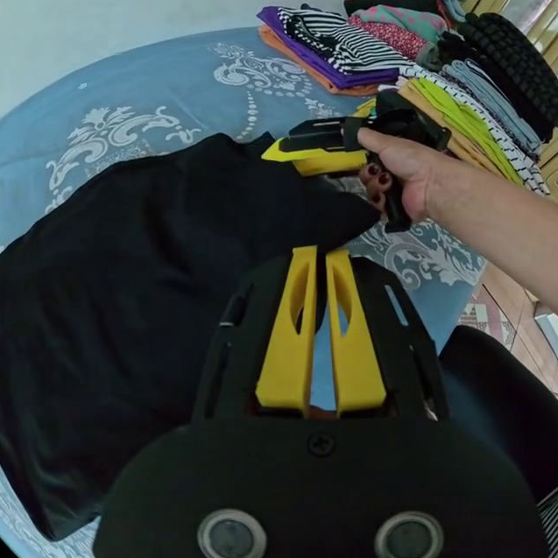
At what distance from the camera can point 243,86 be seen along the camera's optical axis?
571 millimetres

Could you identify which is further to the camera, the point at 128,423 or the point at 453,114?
the point at 453,114

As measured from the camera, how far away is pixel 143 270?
1.163 feet

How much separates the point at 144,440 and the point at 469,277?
0.673m

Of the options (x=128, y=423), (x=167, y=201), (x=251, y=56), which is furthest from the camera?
(x=251, y=56)

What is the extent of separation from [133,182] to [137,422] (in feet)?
1.259

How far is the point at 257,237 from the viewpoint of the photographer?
38.1cm

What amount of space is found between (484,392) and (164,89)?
102.5 cm

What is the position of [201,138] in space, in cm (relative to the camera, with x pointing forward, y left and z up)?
(48.1, 18.2, 30.1)

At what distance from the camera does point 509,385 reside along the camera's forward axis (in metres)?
0.294

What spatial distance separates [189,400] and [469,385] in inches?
18.26

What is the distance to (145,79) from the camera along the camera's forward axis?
52.9cm

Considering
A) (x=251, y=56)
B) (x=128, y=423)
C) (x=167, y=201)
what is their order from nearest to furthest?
(x=128, y=423) < (x=167, y=201) < (x=251, y=56)

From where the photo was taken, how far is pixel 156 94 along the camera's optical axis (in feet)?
1.686

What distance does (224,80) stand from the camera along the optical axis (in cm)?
57.3

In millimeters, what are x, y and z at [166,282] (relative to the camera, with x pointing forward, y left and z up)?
(355, 168, -7)

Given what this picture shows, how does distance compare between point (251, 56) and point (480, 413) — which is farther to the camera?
point (251, 56)

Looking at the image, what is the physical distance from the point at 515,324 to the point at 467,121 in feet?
5.410

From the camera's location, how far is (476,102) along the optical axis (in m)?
0.397

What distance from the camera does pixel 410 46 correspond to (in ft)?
2.322

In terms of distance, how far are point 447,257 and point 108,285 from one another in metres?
0.640

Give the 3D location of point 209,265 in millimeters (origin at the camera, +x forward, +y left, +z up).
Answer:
(372, 106, 19)

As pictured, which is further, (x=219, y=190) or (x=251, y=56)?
(x=251, y=56)
